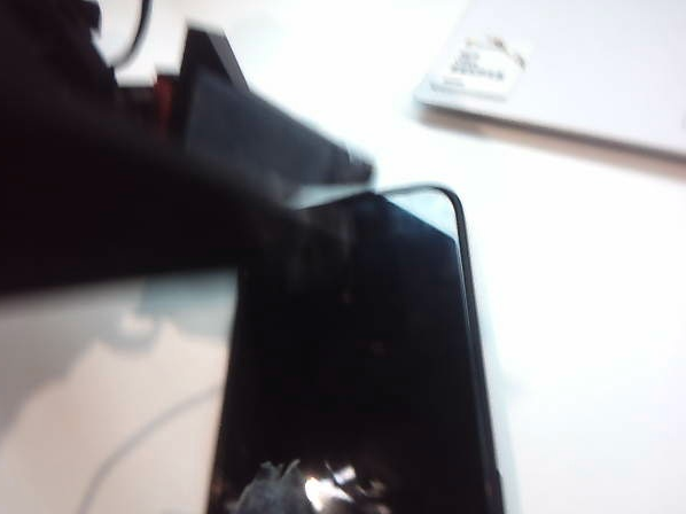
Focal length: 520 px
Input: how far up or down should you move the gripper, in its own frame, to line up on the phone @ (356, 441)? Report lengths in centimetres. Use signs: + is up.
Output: -3.5
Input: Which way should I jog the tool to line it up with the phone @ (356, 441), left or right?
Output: right
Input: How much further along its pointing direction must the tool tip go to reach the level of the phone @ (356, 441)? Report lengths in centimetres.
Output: 3.9
